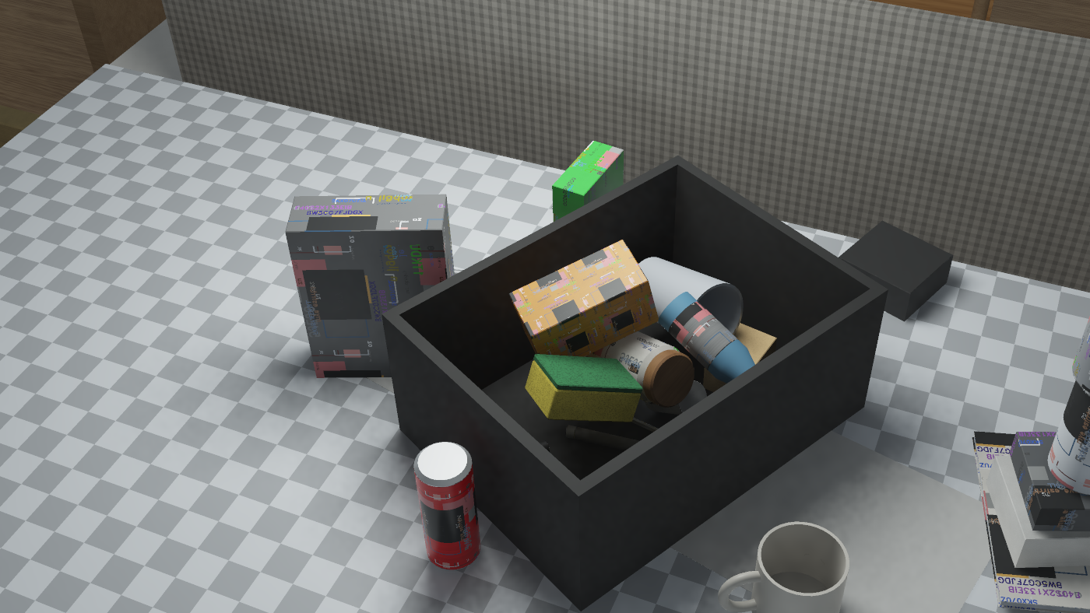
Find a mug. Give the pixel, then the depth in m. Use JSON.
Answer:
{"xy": [795, 569], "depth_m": 1.209}

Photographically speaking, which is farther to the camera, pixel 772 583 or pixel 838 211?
pixel 838 211

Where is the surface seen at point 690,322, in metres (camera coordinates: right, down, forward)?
(0.145, 0.016, 1.269)

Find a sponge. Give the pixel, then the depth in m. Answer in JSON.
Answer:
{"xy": [583, 388], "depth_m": 1.208}

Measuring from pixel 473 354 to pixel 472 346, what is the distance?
1.2cm

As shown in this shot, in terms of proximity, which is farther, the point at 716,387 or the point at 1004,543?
the point at 716,387

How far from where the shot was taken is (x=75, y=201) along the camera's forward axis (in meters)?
1.682

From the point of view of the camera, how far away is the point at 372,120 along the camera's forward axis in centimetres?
202.1

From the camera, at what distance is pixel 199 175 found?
1.717 m

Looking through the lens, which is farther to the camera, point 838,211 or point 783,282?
point 838,211

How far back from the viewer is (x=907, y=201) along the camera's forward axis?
171.4 cm

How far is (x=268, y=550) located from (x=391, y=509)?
12.6 cm

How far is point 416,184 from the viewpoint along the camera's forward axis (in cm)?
168.7

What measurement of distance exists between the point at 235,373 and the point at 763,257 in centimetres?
60.2

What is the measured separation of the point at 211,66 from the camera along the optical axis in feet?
6.854

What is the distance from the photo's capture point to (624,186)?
139.2cm

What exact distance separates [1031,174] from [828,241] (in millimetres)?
283

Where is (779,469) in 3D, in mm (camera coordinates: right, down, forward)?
(242, 168, 1311)

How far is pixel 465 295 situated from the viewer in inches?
51.18
